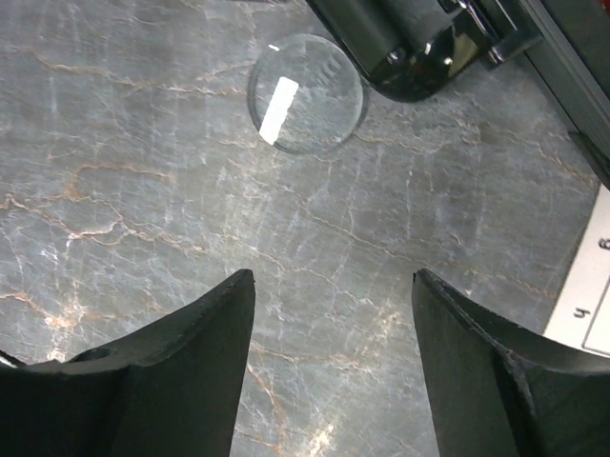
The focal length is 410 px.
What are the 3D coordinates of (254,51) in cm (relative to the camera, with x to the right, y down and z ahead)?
(-2.5, -9.0, 21.1)

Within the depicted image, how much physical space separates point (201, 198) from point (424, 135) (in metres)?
0.126

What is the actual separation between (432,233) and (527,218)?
0.047 m

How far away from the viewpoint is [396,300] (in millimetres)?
221

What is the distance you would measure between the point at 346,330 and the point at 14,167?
225mm

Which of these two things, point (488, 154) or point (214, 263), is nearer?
point (488, 154)

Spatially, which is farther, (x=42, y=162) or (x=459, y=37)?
(x=42, y=162)

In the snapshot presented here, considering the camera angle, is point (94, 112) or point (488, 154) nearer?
point (488, 154)

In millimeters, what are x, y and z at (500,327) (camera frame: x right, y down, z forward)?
(43, 22, 87)

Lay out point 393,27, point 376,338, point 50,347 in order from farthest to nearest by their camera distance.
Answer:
point 50,347 > point 376,338 > point 393,27

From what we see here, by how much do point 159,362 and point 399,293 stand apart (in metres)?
0.166

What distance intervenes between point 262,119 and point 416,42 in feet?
0.273

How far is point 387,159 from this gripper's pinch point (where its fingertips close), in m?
0.083

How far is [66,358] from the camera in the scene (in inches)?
11.44

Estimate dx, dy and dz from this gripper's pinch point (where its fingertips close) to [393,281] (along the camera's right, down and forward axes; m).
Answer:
(0.037, 0.011, 0.070)

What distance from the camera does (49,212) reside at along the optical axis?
26.7cm

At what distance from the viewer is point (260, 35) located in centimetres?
20.9

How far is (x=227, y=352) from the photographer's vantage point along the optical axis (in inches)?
4.43

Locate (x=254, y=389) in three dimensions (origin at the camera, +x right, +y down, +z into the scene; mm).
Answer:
(-31, 100, 257)

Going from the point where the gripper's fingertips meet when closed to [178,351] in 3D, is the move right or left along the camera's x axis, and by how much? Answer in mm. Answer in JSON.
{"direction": "left", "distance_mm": 34}

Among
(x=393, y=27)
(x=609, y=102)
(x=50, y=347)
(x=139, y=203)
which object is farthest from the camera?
(x=50, y=347)

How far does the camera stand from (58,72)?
0.798 feet

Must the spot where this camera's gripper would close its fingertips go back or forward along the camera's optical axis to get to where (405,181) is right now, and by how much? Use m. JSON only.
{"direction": "forward", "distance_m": 0.057}

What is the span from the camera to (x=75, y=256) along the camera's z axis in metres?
0.269

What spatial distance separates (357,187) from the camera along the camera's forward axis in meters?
0.213

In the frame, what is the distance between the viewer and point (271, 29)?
0.207 meters

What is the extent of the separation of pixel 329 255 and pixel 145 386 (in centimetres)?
16.3
